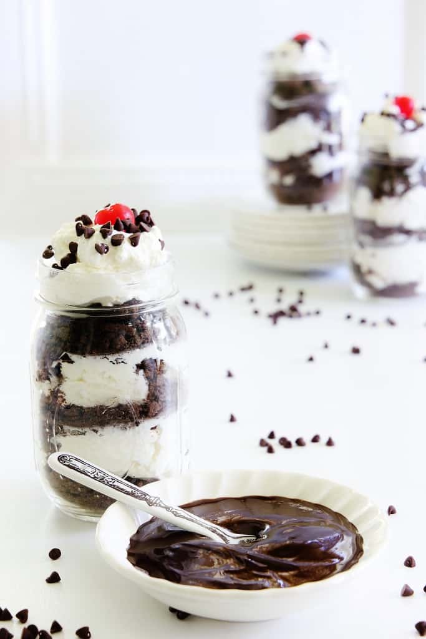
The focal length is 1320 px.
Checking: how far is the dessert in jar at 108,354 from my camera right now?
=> The dessert in jar at 108,354 sits about 660 millimetres away.
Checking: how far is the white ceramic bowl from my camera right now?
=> The white ceramic bowl sits about 675 millimetres away.
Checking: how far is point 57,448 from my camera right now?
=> Point 57,448 sits about 680 millimetres away.
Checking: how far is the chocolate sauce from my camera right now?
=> The chocolate sauce sits about 607 millimetres away.
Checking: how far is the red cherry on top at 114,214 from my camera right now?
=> The red cherry on top at 114,214 sits about 688 millimetres away.
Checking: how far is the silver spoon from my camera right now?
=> The silver spoon sits about 641 millimetres away.
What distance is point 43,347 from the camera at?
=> It's about 675 millimetres away.
